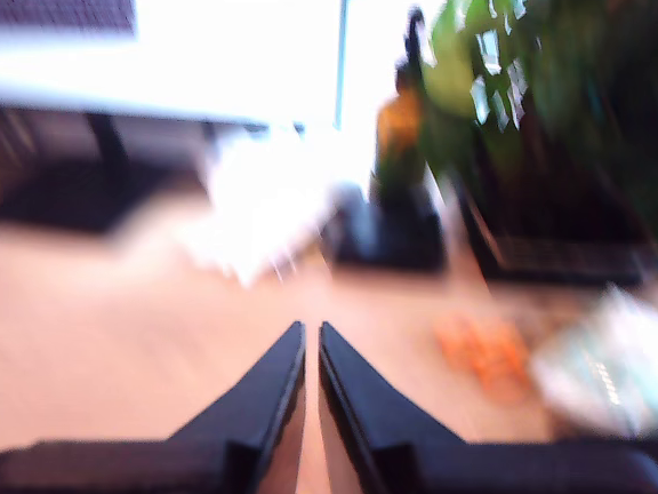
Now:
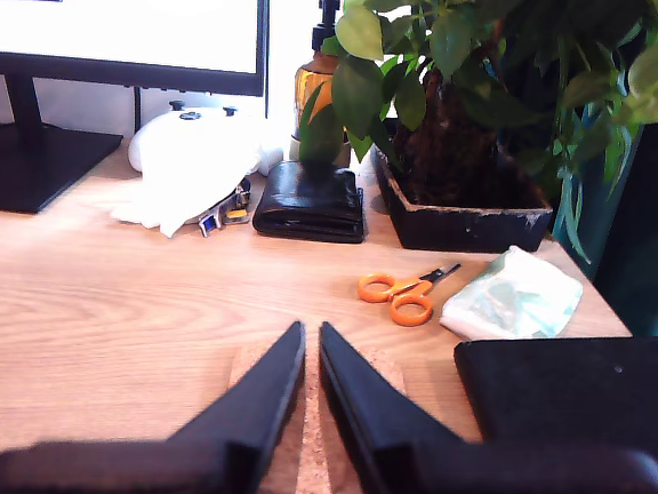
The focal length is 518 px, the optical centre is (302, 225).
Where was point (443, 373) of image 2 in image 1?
hidden
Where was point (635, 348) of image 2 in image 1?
out of view
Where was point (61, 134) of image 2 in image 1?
[143, 167]
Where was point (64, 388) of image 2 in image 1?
hidden
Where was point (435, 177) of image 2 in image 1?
[529, 219]
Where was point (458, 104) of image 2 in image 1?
[558, 143]
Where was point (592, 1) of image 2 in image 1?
out of view
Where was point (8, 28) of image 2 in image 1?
[92, 82]
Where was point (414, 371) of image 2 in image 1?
hidden
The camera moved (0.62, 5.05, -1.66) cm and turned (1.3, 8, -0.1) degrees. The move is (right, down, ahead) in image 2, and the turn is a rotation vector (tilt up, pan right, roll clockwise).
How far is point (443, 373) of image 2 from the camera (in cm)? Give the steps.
In image 1: hidden, so can't triangulate
Depth by eye ≈ 31.9 cm
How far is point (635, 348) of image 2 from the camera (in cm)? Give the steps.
In image 1: out of view, so can't triangulate
Depth by eye ≈ 30.6 cm
